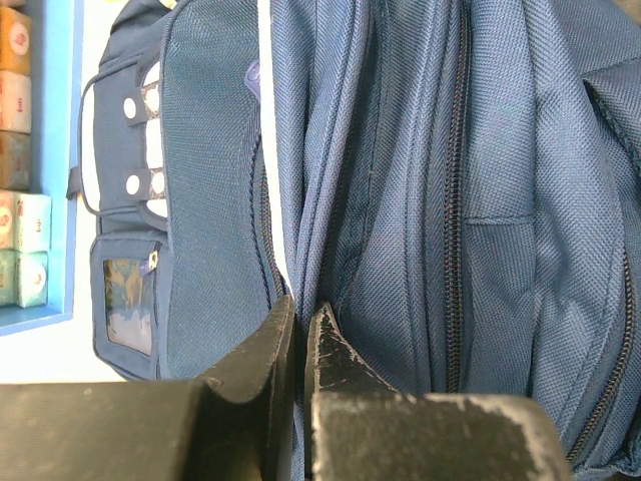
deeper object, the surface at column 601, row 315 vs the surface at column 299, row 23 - The surface at column 299, row 23.
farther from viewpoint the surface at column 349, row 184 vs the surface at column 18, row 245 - The surface at column 18, row 245.
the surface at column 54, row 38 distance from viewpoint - 45.3 cm.
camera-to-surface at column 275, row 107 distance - 13.5 cm.
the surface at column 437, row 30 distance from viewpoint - 12.1 cm.
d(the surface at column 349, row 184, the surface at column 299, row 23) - 6.1 cm.
